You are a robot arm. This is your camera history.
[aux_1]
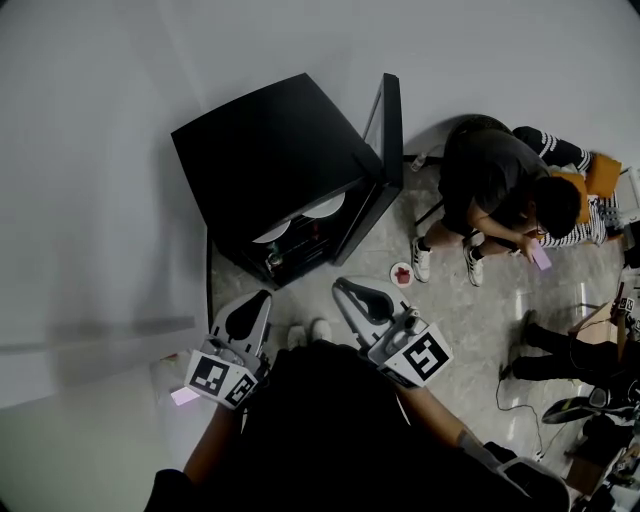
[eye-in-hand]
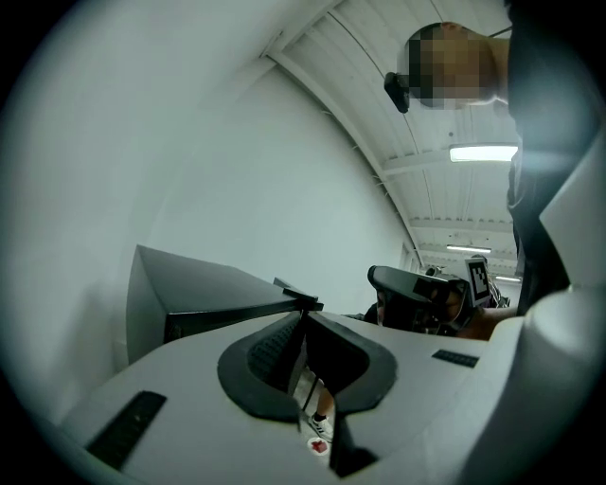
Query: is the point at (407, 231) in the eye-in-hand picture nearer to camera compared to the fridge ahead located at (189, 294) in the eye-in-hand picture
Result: no
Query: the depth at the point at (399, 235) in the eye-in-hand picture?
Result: 262.3 centimeters
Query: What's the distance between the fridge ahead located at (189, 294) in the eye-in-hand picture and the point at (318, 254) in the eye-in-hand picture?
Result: 112.8 centimeters
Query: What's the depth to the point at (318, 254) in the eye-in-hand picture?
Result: 125.3 centimeters
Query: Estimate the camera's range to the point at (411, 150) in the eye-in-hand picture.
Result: 132.0 centimeters
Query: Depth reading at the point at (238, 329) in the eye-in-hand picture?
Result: 7.7 centimeters
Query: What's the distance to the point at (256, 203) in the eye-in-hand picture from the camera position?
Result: 87.4 centimeters
